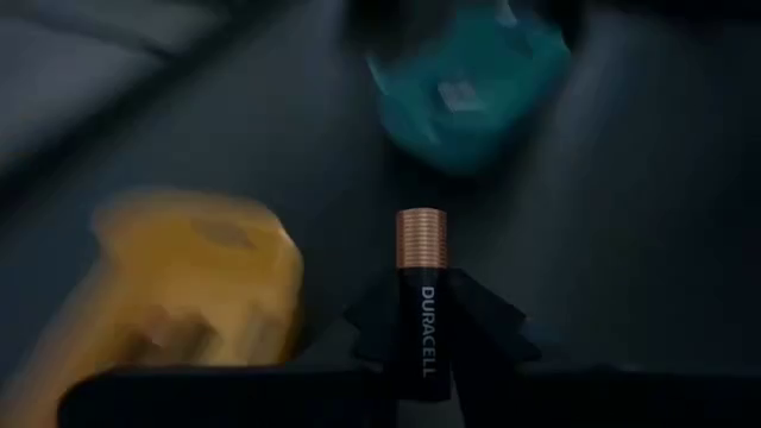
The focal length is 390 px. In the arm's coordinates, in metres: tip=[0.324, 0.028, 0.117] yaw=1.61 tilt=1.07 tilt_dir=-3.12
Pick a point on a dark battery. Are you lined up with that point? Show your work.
Dark battery: at (423, 279)
Going straight down, the gripper lands at: (418, 284)
Gap right in the picture: about 0.000 m
Gap up in the picture: about -0.004 m
Picture right, in the arm's axes = (cos(yaw), sin(yaw)) = (cos(1.61), sin(1.61)) = (-0.039, 0.999)
Picture up, in the arm's axes = (-sin(yaw), cos(yaw)) = (-0.999, -0.039)
Move = gap right * picture right + gap up * picture up = 0.000 * (-0.039, 0.999) + (-0.004) * (-0.999, -0.039) = (0.004, 0.000) m
Target = tip + move = (0.324, 0.028) + (0.004, 0.000) = (0.328, 0.028) m
Length of the move = sqrt(0.004^2 + 0.000^2) = 0.004 m
Lined up (within 0.02 m)? 0.004 < 0.02, so yes
